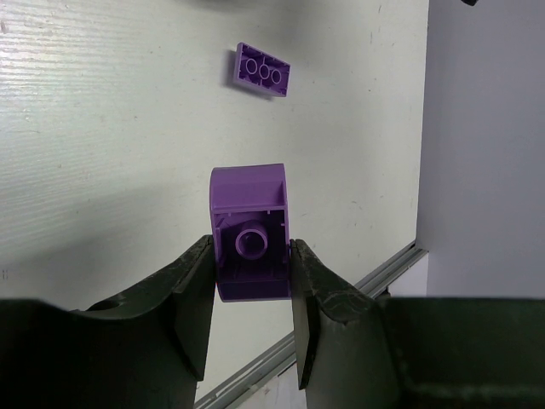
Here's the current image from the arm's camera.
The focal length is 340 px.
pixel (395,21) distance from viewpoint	495 mm
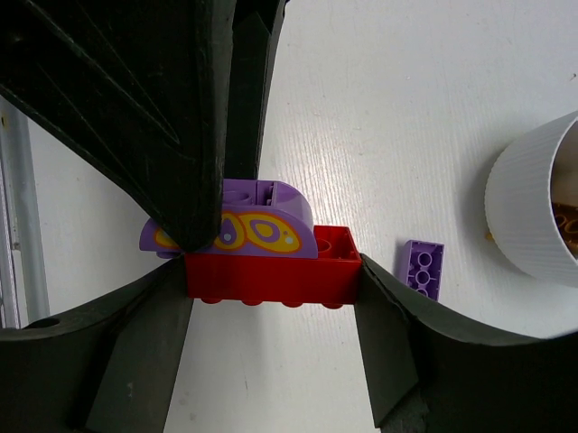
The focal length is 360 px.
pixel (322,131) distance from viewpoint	331 mm
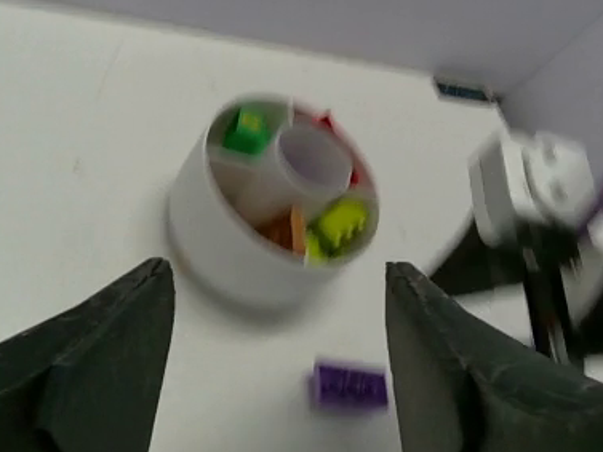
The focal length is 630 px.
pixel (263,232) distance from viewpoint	442 mm
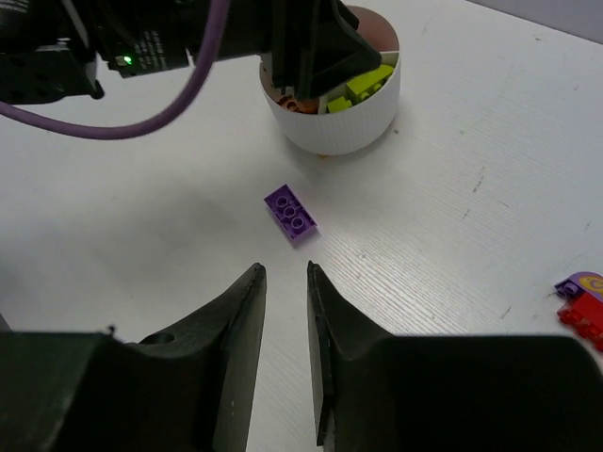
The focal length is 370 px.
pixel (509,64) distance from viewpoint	436 mm
